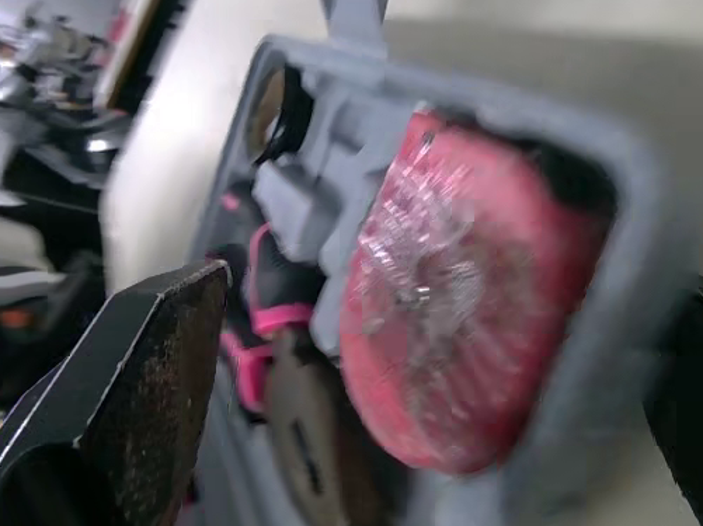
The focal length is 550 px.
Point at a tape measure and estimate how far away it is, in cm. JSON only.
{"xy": [467, 288], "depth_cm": 9.1}
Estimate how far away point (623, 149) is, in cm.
7.4
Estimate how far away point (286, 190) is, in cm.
17.7
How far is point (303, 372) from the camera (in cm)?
14.2
